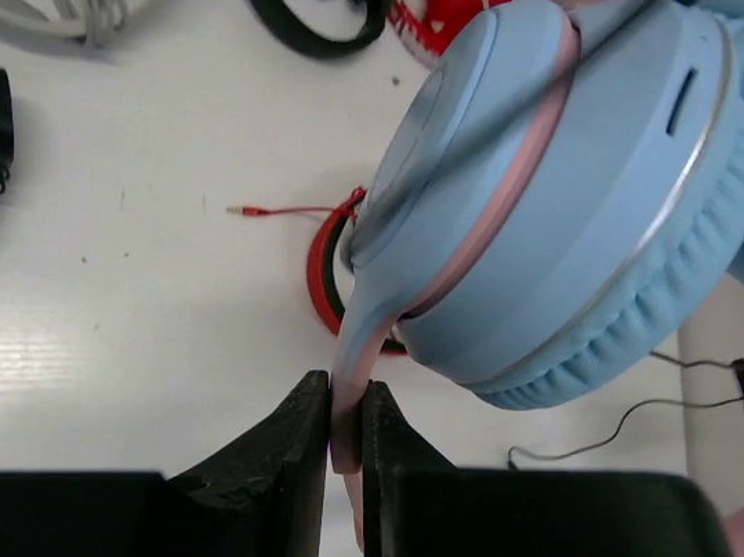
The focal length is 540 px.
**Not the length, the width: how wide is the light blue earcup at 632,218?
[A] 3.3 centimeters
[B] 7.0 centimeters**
A

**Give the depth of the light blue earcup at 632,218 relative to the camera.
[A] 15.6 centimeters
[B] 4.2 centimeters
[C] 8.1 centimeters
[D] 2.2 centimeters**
C

